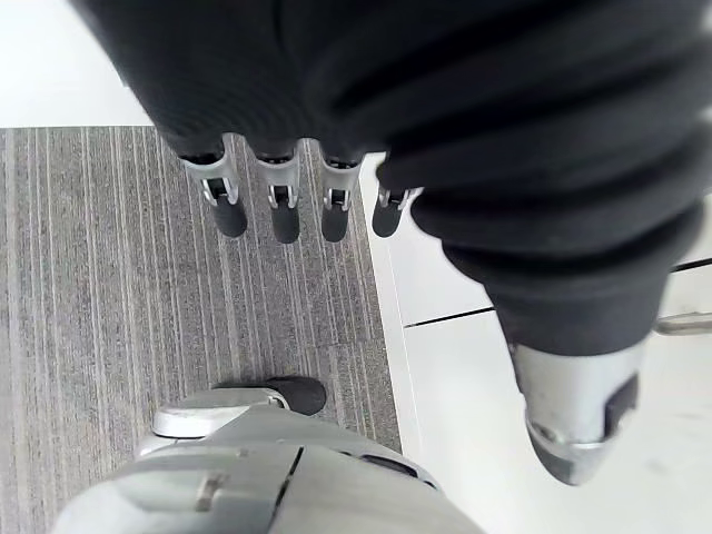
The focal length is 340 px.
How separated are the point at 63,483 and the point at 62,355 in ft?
0.56

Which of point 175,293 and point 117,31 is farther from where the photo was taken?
point 175,293

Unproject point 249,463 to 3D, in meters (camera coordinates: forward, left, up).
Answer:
(0.102, 0.036, -0.057)

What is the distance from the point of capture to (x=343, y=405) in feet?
1.87

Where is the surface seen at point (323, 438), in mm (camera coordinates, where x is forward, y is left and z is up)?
(152, 20, -73)

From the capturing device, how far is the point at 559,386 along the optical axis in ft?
0.26

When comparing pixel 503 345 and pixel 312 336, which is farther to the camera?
pixel 312 336

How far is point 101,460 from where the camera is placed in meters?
0.46

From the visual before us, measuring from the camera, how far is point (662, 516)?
0.601ft

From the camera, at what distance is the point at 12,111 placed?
51.3cm

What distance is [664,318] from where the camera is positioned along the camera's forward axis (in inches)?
6.48

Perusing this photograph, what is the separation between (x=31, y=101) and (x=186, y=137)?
27.08 inches

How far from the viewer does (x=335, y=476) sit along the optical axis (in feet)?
0.32

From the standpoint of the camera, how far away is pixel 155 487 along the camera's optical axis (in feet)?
0.30

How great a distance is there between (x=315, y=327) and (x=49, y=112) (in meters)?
0.54

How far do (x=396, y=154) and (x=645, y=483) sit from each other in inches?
9.61

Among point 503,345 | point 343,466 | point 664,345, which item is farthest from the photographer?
point 503,345

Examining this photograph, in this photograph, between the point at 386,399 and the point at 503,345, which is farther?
the point at 386,399

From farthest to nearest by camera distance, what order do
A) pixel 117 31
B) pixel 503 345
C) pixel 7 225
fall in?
pixel 7 225, pixel 503 345, pixel 117 31

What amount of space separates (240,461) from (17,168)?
0.65 m

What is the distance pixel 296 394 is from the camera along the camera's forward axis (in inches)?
20.55

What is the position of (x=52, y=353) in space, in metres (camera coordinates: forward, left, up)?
(0.464, 0.436, -0.106)

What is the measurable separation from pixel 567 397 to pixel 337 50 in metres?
0.09
